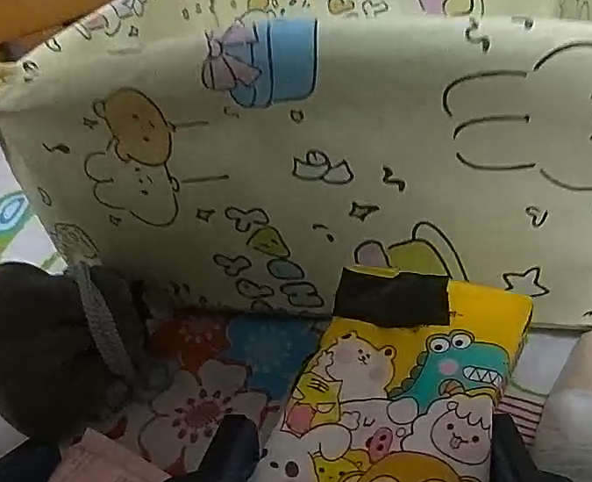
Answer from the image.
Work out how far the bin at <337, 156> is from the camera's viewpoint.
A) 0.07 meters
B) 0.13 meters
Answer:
B) 0.13 meters
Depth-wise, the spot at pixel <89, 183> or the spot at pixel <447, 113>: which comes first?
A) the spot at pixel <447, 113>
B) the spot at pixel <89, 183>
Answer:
A) the spot at pixel <447, 113>
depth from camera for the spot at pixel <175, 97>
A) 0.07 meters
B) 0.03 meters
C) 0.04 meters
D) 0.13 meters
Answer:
D) 0.13 meters
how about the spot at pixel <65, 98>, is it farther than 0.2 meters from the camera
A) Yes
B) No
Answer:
B) No
